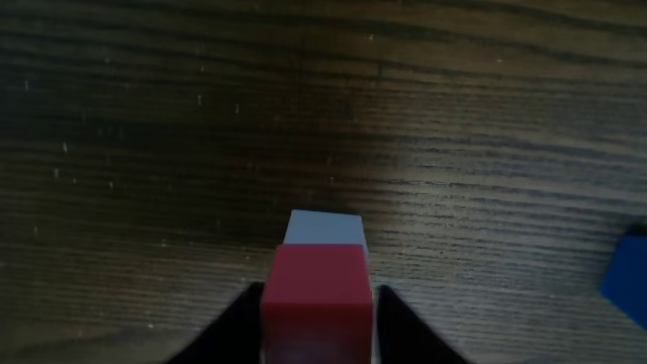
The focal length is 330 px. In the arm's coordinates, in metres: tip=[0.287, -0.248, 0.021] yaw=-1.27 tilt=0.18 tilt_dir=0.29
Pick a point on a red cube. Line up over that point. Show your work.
Red cube: pixel (317, 296)
Spot straight below the gripper: (319, 251)
Offset right in the image: about -0.001 m
Offset up in the image: about 0.018 m, ignoring height (the point only appears below the landing spot because of the viewpoint)
Image right, in the arm's axes = (cos(yaw), sin(yaw)) = (cos(-1.27), sin(-1.27)) = (0.296, -0.955)
Image up, in the arm's axes = (-sin(yaw), cos(yaw)) = (0.955, 0.296)
Move = offset right * image right + offset up * image up = -0.001 * (0.296, -0.955) + 0.018 * (0.955, 0.296) = (0.017, 0.006) m
Target = tip + move = (0.287, -0.248) + (0.017, 0.006) = (0.304, -0.242) m
Length of the move = sqrt(0.017^2 + 0.006^2) = 0.018 m
Lined up before the move (within 0.02 m)? 0.018 < 0.02, so yes
